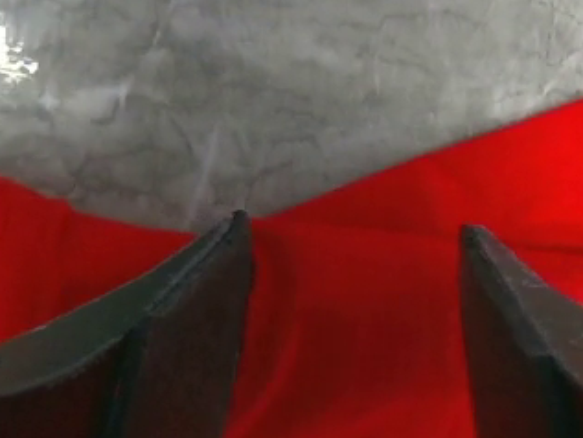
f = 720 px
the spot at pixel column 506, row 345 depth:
3.6 inches.
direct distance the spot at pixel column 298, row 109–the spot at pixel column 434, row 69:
1.4 inches.
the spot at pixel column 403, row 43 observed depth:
6.6 inches.
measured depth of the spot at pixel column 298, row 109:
6.5 inches.
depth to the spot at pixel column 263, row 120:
6.4 inches.
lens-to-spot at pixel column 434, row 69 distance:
6.7 inches.
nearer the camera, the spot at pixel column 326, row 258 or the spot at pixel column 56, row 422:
The spot at pixel column 56, row 422.
